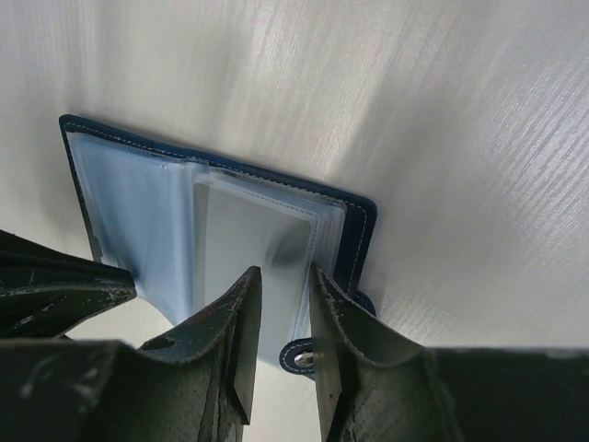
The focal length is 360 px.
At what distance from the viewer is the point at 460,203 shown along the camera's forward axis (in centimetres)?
12.0

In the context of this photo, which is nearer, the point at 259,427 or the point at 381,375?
the point at 381,375

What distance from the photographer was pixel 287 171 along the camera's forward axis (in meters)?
0.142

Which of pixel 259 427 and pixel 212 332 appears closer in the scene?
pixel 212 332

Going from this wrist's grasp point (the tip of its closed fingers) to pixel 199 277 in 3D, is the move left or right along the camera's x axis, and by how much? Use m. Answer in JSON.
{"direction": "left", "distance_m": 0.045}

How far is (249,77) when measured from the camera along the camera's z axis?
13.2 centimetres

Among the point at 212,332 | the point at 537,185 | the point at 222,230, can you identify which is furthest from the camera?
the point at 222,230

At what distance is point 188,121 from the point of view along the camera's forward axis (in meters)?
0.151

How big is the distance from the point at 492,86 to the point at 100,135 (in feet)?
0.537

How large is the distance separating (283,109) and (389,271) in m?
0.075

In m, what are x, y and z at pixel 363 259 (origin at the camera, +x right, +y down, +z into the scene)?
(0.027, 0.014, 0.143)

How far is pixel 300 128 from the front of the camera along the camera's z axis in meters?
0.133

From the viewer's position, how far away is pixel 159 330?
234 mm

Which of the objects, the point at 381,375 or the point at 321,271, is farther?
the point at 321,271

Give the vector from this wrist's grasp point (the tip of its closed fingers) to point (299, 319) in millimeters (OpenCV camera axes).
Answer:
(6, 23, 16)

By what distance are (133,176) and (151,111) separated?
3.1 cm

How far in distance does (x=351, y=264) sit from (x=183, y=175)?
0.264 ft

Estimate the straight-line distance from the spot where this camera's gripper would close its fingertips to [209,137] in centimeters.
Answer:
6.5

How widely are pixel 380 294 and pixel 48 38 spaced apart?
0.188m

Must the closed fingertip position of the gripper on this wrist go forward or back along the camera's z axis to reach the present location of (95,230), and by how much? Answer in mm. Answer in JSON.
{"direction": "forward", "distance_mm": 54}

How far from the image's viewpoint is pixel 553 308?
123 millimetres

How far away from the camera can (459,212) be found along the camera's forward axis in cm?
12.2

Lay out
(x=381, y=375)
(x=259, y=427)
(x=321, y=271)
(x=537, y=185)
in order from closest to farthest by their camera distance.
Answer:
(x=381, y=375)
(x=537, y=185)
(x=321, y=271)
(x=259, y=427)

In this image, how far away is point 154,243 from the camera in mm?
184

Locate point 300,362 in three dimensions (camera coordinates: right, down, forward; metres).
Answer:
(0.002, 0.055, 0.142)

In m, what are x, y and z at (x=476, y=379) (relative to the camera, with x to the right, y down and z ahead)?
(0.016, 0.014, 0.032)

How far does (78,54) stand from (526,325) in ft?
0.708
